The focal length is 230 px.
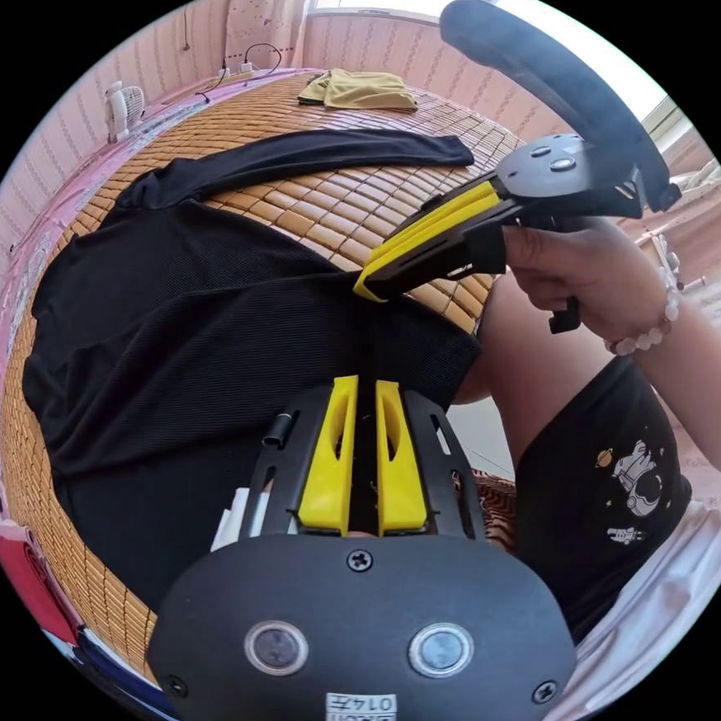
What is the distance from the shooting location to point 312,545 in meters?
0.04

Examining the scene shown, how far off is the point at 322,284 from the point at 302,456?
13.9 centimetres

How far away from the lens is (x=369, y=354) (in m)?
0.17

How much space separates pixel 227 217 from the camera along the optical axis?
0.18 m

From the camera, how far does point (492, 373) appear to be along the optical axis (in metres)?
0.23

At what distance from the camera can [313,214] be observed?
0.21 m

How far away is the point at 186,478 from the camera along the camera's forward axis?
13.2 cm

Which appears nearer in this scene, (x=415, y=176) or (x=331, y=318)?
(x=331, y=318)

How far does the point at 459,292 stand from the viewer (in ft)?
0.69

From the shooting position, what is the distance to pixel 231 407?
14.9 cm

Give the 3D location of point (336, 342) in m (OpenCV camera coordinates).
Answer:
(-0.018, -0.013, 0.169)

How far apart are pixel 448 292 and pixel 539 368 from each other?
0.11 meters

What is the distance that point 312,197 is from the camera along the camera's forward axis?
0.22m

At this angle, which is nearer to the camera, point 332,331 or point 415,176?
point 332,331

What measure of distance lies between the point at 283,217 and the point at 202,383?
176 millimetres

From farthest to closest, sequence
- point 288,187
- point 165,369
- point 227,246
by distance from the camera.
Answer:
point 288,187
point 227,246
point 165,369

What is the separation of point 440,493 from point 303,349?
0.428ft

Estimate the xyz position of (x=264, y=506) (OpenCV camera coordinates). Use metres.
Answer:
(-0.030, 0.044, 0.060)

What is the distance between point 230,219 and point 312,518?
0.824ft

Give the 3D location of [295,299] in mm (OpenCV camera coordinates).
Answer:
(-50, -47, 173)

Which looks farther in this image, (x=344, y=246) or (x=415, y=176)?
(x=415, y=176)

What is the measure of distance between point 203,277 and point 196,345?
0.210ft

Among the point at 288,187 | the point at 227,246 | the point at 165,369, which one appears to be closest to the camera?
the point at 165,369
